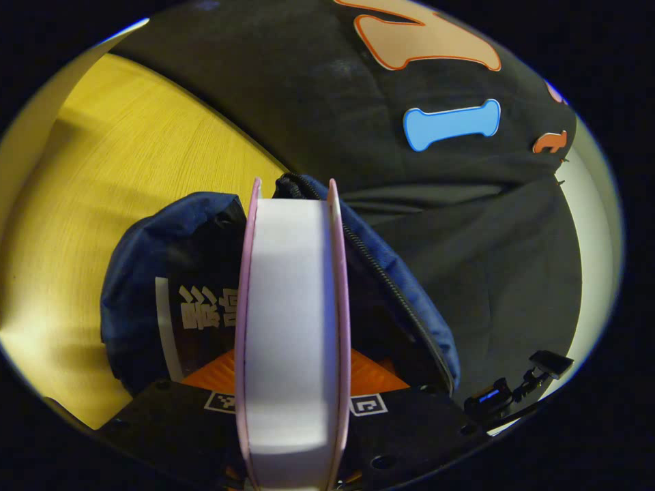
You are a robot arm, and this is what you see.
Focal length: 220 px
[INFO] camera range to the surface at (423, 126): 378 mm.
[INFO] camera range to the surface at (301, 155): 491 mm.
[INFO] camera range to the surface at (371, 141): 439 mm.
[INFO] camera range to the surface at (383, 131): 407 mm.
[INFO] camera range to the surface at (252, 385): 64 mm.
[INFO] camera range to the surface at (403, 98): 307 mm.
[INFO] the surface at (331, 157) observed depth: 501 mm.
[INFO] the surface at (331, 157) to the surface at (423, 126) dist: 242 mm.
